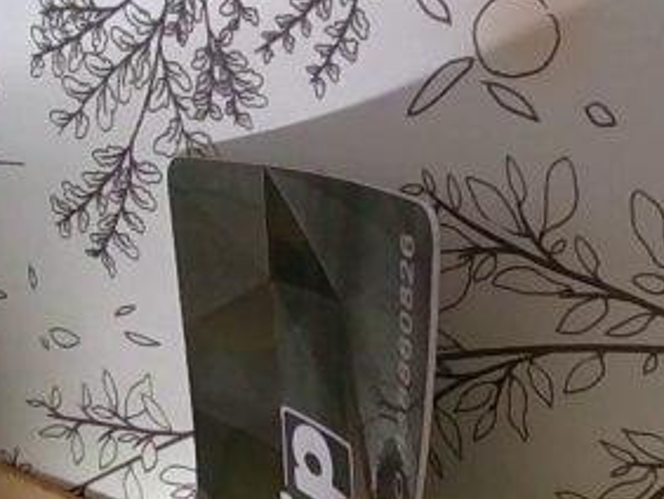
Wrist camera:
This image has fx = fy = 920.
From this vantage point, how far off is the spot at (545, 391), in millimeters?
Close to 100 mm.
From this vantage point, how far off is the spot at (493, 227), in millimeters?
Close to 98 mm.
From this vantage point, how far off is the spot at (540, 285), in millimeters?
Close to 97 mm.
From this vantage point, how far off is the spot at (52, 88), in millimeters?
Close to 123 mm.
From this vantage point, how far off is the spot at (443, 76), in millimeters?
Close to 96 mm.
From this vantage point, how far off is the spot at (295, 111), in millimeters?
Close to 106 mm.
